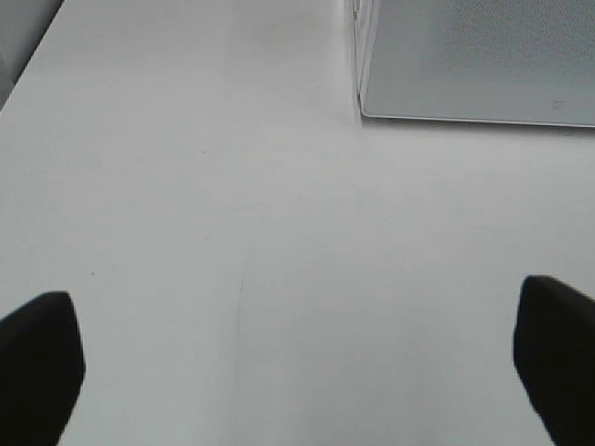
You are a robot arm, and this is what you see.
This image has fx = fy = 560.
Estimate the distance that separates pixel [210, 15] and pixel [207, 73]. Answer in cm.
approximately 11.2cm
Estimate the distance that separates pixel [375, 316] and pixel [114, 48]. Answer in cm.
approximately 41.8cm
Estimate the distance that separates pixel [1, 392] and pixel [45, 228]. Answer in cm.
approximately 39.8cm
How far into the scene is pixel [207, 73], counting from the camera (cm)?
approximately 59.2cm
How far off is pixel [210, 15] from whoever took this picture (cm)?
approximately 66.2cm
Depth reading at pixel [375, 316] (cm)?
approximately 41.3cm
I wonder if pixel [45, 228] is further away from the camera than pixel [1, 392].
yep
Estimate the distance from the camera to pixel [114, 48]. Answer in cm.
approximately 61.5cm
